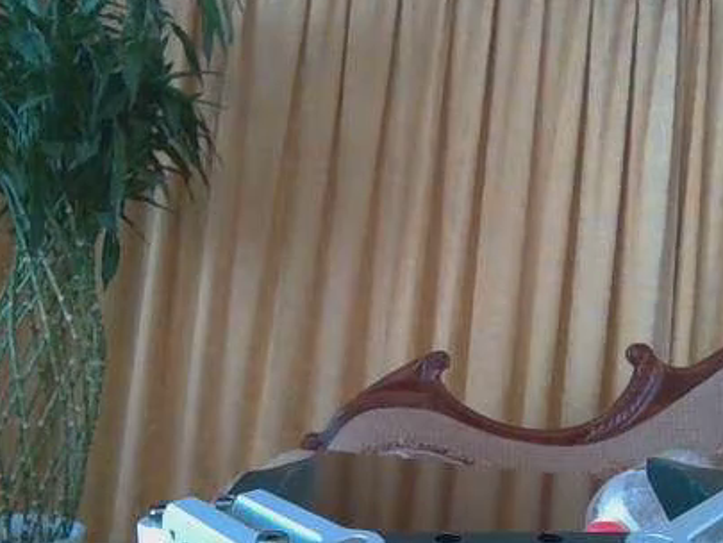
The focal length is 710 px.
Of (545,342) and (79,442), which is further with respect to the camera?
(545,342)

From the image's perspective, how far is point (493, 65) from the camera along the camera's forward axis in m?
2.517

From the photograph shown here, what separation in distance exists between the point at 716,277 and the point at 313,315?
144.8 centimetres

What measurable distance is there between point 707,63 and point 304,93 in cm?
145.5

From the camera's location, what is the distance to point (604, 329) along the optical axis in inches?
92.10

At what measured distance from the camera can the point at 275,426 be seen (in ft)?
8.252

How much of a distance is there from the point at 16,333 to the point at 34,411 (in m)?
0.237

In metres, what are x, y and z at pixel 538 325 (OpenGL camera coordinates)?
(0.621, -0.190, -2.403)

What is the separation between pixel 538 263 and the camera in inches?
95.36

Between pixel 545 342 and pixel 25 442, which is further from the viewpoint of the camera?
pixel 545 342

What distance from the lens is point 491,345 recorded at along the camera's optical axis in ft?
7.920

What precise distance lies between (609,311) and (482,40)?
3.500 ft

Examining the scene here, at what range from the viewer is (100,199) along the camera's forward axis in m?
1.898

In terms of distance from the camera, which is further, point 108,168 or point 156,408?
point 156,408

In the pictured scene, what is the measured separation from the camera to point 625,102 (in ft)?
7.912

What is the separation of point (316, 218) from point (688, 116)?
1373 mm

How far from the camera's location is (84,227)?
1926mm

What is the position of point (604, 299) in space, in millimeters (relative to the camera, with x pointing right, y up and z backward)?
(840, -95, -2347)

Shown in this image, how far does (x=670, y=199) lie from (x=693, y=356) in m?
0.559

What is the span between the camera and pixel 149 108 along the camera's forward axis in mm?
1906

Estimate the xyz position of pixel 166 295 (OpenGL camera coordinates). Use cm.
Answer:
(-67.6, -8.8, -257.5)
